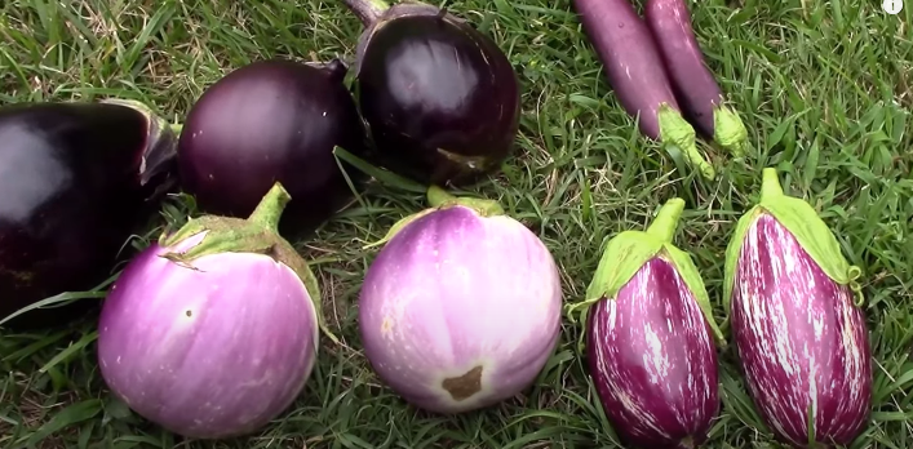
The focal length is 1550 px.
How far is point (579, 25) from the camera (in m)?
0.94
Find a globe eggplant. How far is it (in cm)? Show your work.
Position in the image: (212, 325)
Edges: (142, 416), (287, 194)
Apparent span = sqrt((287 - 142)^2 + (416 - 194)^2) = 265 px
Real span ≈ 13.4 cm
Depth = focal length * real span / apparent span = 1550 * 13.4 / 265 = 78.4 cm
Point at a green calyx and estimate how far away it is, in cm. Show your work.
Position in the image: (248, 241)
Edges: (162, 234), (313, 272)
Apparent span = sqrt((313 - 162)^2 + (272 - 234)^2) = 156 px
Real span ≈ 8.1 cm
Depth = focal length * real span / apparent span = 1550 * 8.1 / 156 = 80.5 cm
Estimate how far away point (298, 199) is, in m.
0.84
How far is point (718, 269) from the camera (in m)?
0.88
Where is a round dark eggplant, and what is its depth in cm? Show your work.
Position in the image: (273, 141)
Edges: (180, 168), (359, 116)
Apparent span = sqrt((359 - 180)^2 + (168 - 116)^2) = 186 px
Real span ≈ 10.0 cm
Depth = focal length * real span / apparent span = 1550 * 10.0 / 186 = 83.3 cm
